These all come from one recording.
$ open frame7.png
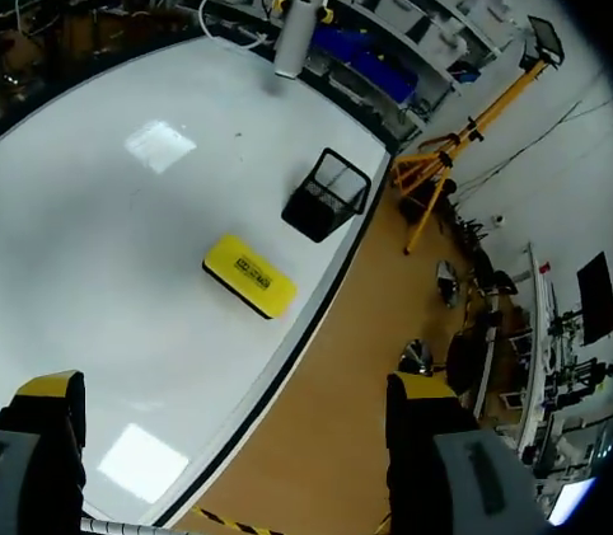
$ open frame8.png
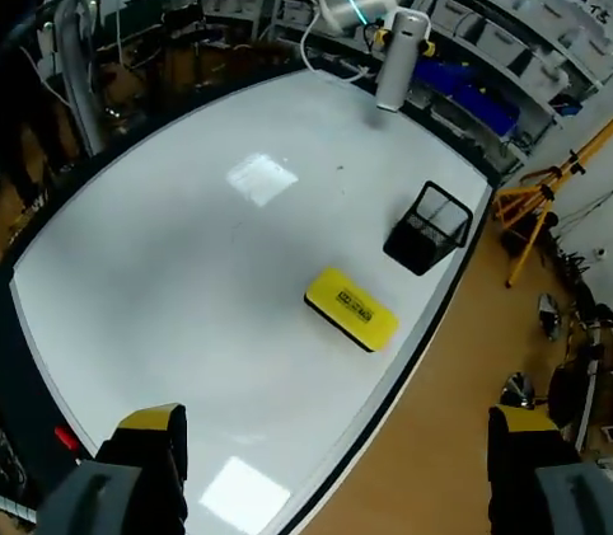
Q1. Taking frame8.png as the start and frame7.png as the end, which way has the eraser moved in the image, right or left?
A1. Left.

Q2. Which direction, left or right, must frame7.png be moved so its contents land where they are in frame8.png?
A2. Right.

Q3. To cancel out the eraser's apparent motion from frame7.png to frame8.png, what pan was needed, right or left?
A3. Right.

